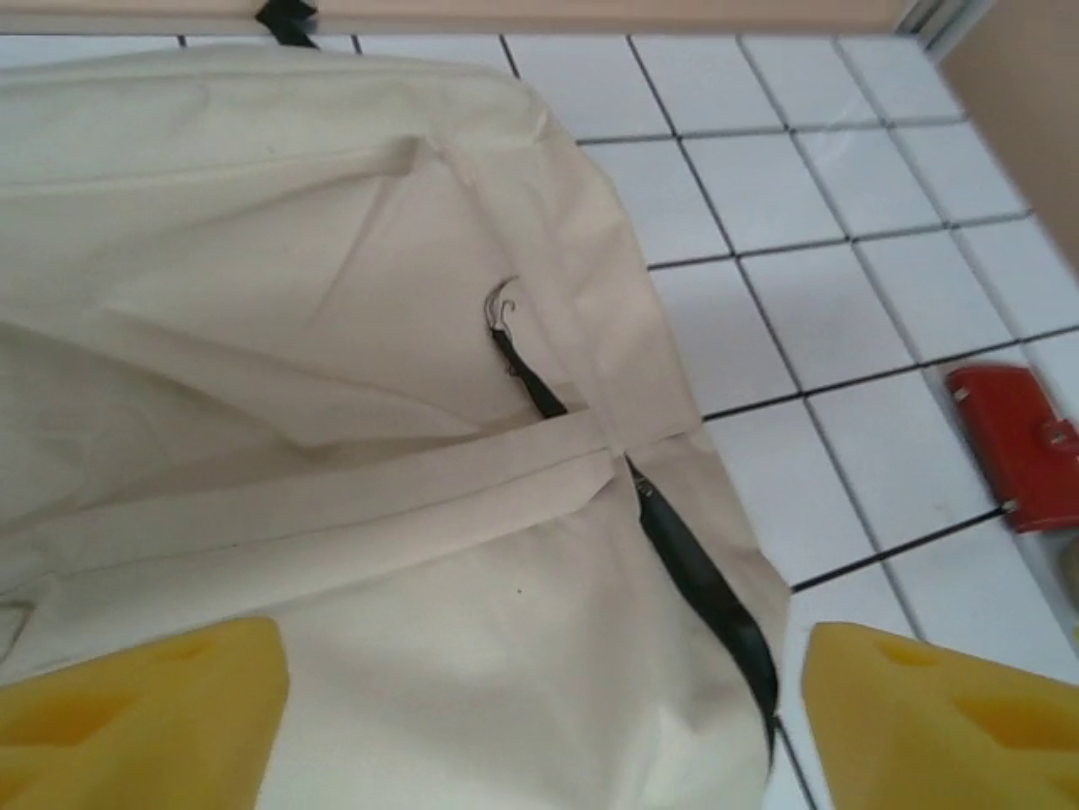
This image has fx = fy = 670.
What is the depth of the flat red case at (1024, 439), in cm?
39.2
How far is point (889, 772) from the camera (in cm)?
7.3
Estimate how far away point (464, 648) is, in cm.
23.5
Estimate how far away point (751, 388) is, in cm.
38.9
